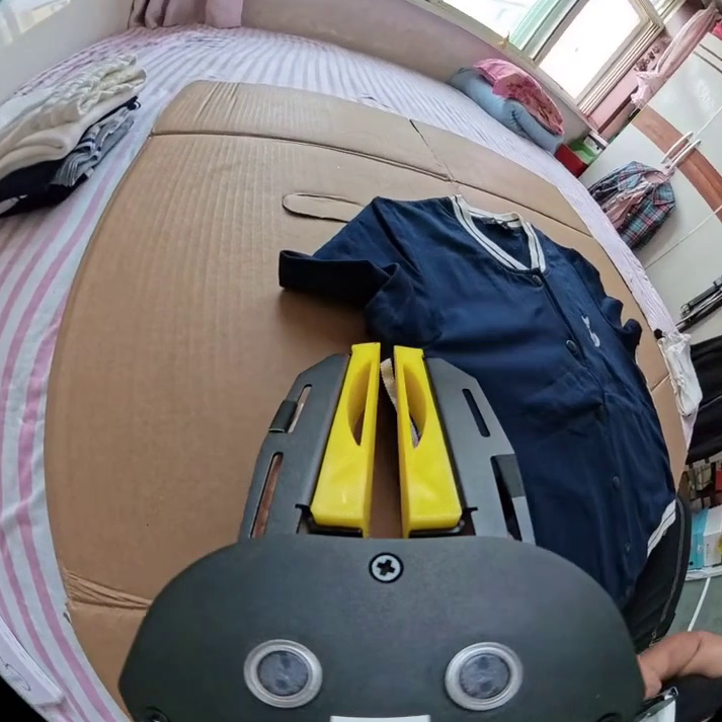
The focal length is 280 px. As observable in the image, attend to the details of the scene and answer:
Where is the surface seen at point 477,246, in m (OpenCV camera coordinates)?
(0.191, -0.188, 0.421)

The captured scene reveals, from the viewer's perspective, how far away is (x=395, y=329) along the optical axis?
25.4cm

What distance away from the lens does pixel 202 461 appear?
0.189 meters

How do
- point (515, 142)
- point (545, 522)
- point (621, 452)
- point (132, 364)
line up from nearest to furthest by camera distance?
point (132, 364), point (545, 522), point (621, 452), point (515, 142)

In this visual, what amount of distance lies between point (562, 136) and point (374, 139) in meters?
2.065

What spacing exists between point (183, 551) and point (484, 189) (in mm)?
809

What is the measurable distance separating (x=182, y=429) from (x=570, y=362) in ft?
1.666

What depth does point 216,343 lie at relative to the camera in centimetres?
22.8

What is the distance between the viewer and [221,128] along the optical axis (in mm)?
353

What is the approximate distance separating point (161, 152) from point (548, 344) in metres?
0.662

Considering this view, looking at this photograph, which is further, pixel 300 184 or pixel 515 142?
pixel 515 142

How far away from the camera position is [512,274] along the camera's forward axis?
0.424 metres

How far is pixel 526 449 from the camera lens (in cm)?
28.2

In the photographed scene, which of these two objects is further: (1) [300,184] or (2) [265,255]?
(1) [300,184]

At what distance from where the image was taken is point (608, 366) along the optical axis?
435mm

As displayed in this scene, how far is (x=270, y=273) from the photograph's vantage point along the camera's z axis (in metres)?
0.275

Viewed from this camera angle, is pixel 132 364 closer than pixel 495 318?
Yes

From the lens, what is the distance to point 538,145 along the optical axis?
4.658 feet

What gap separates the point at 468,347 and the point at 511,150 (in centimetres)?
129.6

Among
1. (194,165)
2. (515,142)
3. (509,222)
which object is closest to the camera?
(194,165)

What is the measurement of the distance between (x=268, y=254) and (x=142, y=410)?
19.6 centimetres

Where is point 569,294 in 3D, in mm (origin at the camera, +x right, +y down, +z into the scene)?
(435, -136, 486)

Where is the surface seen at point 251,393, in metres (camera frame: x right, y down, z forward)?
(-0.089, 0.027, 0.223)
